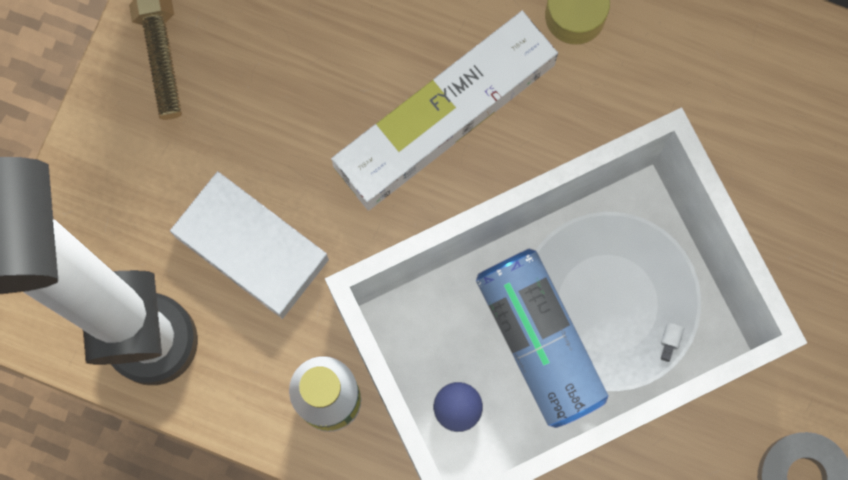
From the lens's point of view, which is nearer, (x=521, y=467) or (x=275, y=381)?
(x=521, y=467)

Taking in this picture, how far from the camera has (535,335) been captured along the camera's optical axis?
4.063ft

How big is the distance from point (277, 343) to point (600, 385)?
267 millimetres

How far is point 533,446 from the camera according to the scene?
51.31 inches

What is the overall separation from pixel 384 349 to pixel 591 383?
17.8cm

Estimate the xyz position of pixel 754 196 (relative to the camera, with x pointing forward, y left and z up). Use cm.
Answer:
(134.2, -27.4, 3.6)

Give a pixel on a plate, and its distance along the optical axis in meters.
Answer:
[623,293], 1.321 meters

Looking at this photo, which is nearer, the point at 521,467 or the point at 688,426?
the point at 521,467

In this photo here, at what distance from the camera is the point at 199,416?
131.0cm

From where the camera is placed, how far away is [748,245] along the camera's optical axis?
121.3 cm

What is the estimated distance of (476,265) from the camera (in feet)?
4.36

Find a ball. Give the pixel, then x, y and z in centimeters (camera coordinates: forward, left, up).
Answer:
(458, 407), at (126.9, -2.7, -13.1)

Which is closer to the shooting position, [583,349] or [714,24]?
[583,349]

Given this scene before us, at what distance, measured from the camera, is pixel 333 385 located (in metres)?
1.19

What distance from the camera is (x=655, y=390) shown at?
4.302ft

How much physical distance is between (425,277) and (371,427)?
0.13m

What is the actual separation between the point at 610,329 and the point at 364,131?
0.26 meters

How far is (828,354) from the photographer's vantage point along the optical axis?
4.328 feet

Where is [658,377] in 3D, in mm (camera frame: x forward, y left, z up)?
(1289, -186, -109)
